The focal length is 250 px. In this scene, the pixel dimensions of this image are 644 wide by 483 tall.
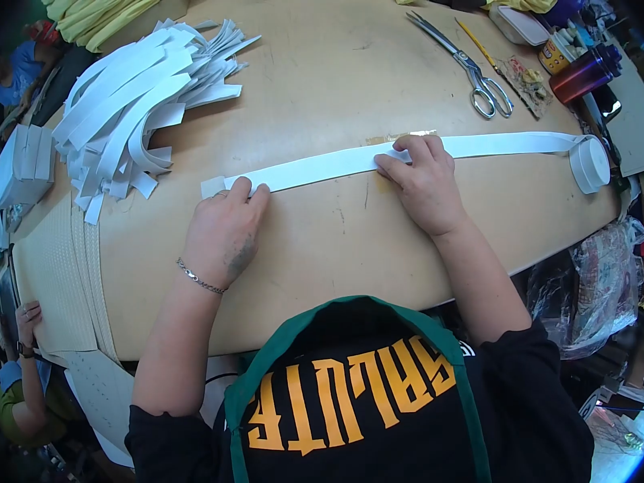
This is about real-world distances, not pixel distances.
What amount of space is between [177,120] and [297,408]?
0.33 meters

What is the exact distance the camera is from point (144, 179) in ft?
0.93

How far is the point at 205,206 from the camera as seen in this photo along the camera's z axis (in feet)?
0.72

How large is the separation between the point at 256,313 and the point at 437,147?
282 millimetres

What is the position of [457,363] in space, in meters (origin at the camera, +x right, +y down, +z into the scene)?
(0.106, 0.095, 0.154)

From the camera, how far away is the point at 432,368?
17.7 centimetres

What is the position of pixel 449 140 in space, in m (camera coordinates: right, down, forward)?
(0.170, -0.136, 0.280)

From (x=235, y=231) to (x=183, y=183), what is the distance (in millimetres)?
149

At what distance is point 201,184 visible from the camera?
28.9 cm

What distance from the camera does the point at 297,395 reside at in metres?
0.18

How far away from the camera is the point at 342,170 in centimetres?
28.8

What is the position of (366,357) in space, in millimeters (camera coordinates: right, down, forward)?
(42, 111, 216)

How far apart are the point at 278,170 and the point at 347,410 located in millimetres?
268

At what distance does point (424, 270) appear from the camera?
287mm

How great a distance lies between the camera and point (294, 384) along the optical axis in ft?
0.61

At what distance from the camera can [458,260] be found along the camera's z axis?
0.785ft
